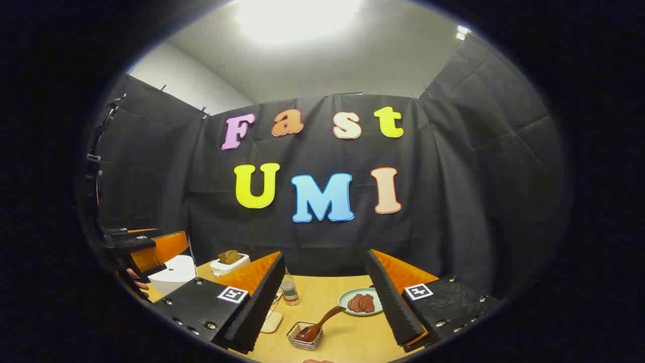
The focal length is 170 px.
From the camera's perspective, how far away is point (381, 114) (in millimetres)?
1043

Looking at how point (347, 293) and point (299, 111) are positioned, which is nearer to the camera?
point (347, 293)

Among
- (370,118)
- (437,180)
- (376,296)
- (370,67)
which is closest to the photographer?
(376,296)

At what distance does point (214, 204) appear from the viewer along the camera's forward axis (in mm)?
920

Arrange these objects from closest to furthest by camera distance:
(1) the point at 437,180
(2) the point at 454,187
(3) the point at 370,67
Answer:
1. (2) the point at 454,187
2. (1) the point at 437,180
3. (3) the point at 370,67

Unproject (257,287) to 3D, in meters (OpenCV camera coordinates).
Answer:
(-0.043, 0.075, 0.079)

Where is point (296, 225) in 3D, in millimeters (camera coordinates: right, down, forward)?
(-161, 264, 900)

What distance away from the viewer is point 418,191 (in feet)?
2.89

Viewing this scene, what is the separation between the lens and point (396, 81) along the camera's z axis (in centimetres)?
189.4

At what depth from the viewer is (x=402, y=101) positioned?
42.44 inches

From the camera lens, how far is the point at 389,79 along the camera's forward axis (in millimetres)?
1900

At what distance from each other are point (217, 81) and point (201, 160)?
2065mm

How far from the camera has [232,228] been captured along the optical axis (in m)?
0.90

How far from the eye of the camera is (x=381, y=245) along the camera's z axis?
83.5cm

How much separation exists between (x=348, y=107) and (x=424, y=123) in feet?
1.92

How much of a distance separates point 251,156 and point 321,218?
2.111 ft

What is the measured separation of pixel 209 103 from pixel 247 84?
0.85m

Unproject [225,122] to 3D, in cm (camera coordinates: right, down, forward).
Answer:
(-75.8, -53.9, 99.3)

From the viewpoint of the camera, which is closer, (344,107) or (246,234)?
(246,234)

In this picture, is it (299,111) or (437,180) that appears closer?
(437,180)

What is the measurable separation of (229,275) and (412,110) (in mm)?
1418

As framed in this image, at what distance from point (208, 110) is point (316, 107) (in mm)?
1700

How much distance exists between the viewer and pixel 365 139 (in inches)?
39.42
